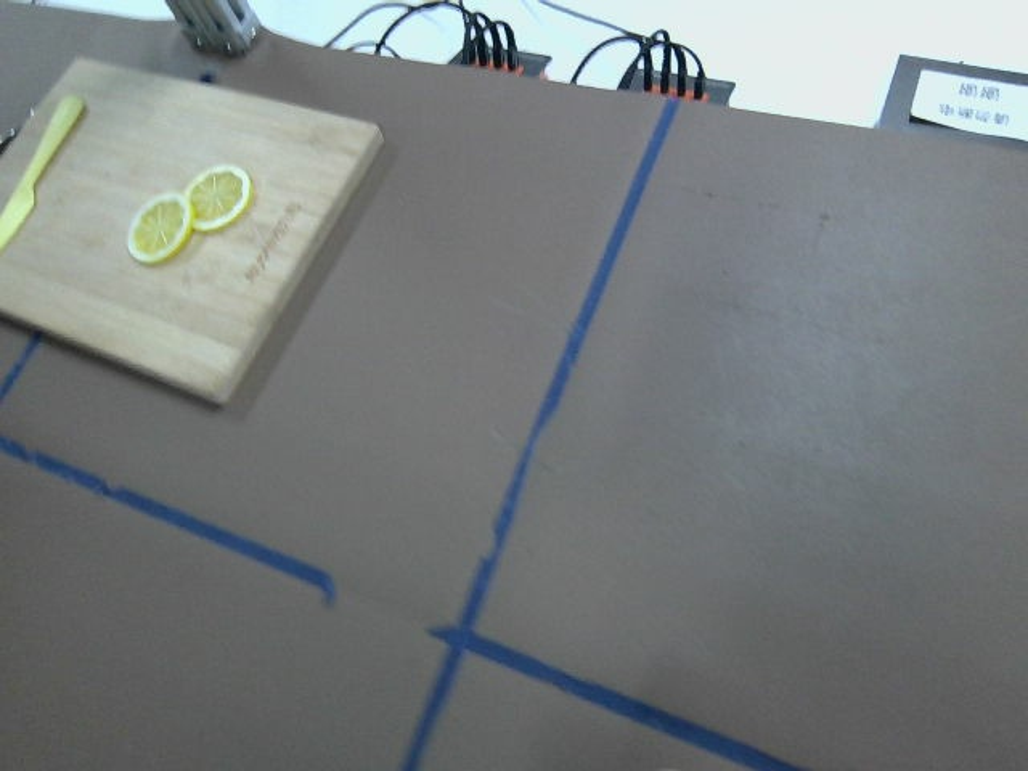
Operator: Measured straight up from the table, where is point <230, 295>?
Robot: around 1.5 cm
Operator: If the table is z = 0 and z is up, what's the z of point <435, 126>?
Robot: around 0.0 cm
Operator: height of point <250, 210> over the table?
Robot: around 1.6 cm
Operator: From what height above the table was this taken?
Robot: around 42.2 cm
